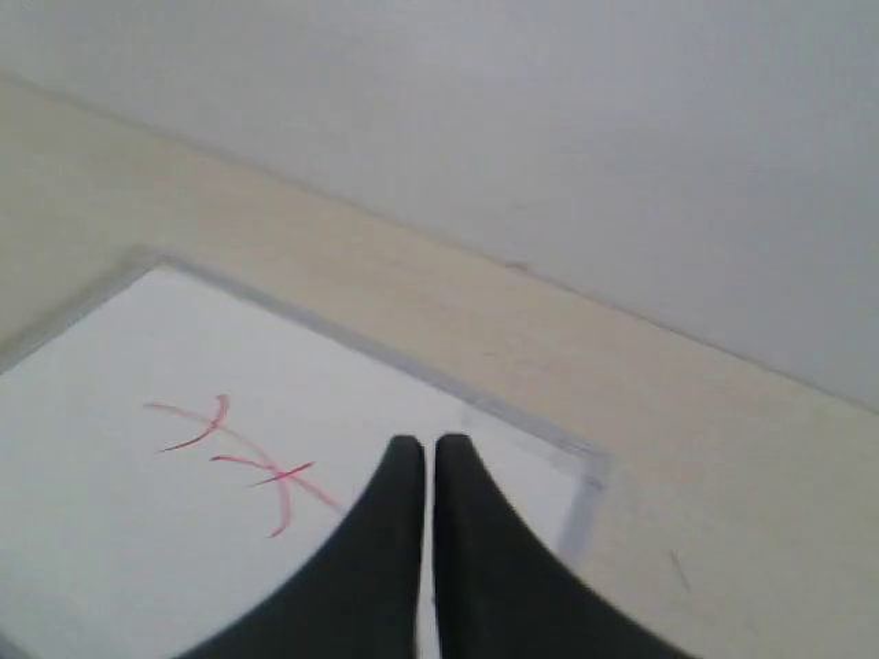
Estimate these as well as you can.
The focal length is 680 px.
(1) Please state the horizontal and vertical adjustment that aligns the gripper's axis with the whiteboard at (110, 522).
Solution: 18.9cm left, 19.0cm down
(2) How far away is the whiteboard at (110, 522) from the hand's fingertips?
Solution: 35.5cm
